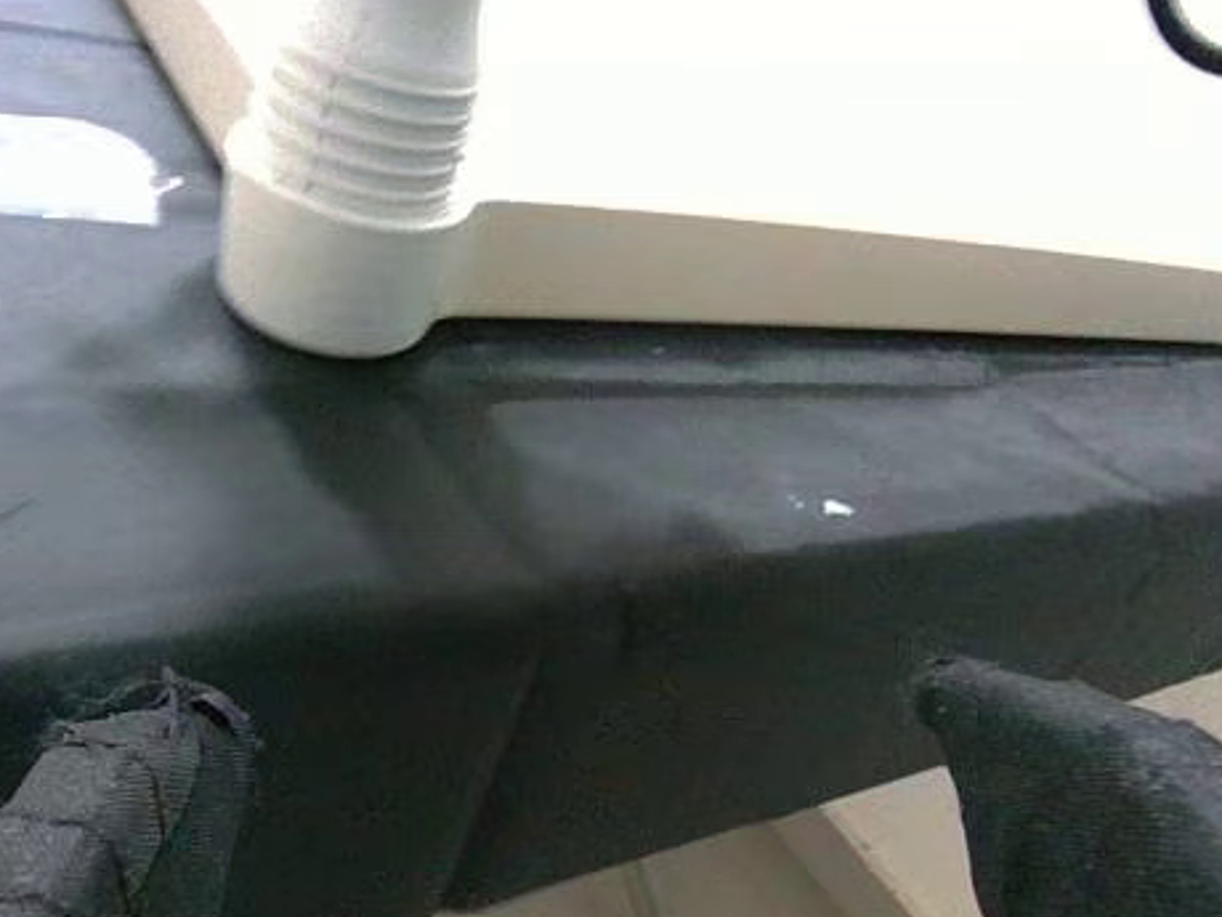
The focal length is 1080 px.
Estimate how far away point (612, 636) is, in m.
0.22
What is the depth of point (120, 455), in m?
0.19
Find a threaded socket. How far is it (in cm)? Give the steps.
Location: (354, 179)
Edge pixels: (223, 159), (459, 171)
Apparent span = sqrt((459 - 223)^2 + (171 - 159)^2) = 236 px
Actual span: about 5.1 cm
Distance = focal length * actual span / apparent span = 1080 * 5.1 / 236 = 23.3 cm
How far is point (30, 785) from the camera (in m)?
0.08
